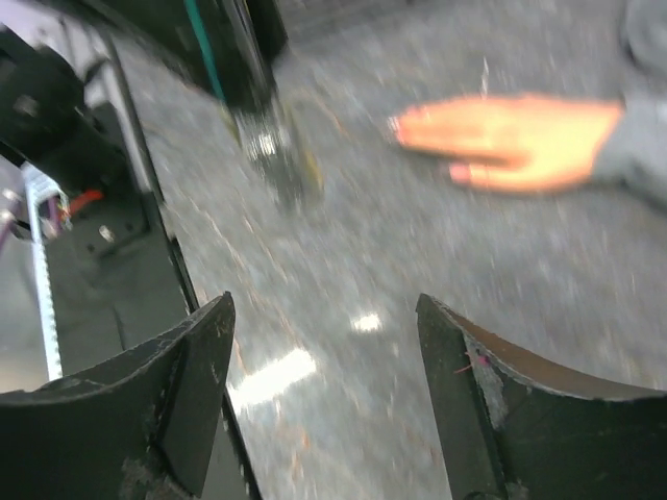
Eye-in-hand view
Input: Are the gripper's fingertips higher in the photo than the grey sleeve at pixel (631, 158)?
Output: No.
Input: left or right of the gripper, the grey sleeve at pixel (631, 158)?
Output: Right.
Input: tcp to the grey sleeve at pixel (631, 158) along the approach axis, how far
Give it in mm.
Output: 142 mm.
